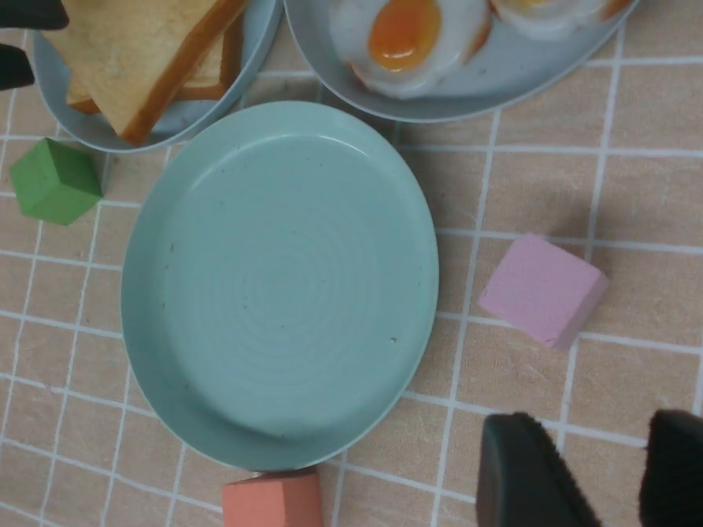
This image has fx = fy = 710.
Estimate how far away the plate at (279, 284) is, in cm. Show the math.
Real size ≈ 18.4 cm
Edges: (253, 470), (306, 103)
Size in pixels = √((306 - 253)² + (470 - 103)²) = 371 px
Distance from the camera = focal length · real size / size in pixels = 710 · 18.4 / 371 = 35.2 cm
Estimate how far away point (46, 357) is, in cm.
45.2
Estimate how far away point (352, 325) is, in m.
0.35
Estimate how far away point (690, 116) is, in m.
0.29
